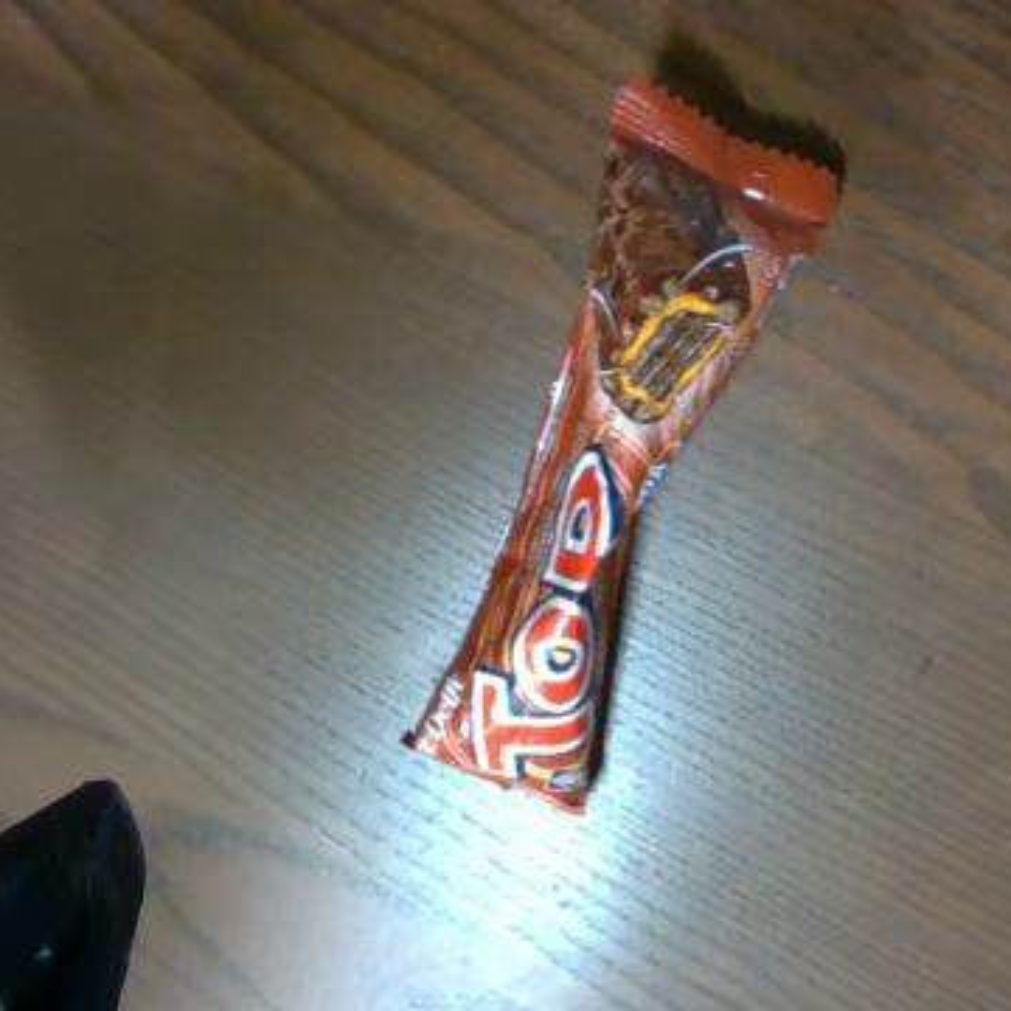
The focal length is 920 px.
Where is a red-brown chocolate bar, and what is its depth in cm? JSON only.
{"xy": [720, 206], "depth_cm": 19.0}
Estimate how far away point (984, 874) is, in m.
0.234
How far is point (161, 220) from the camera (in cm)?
24.1
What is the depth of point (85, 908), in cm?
8.5
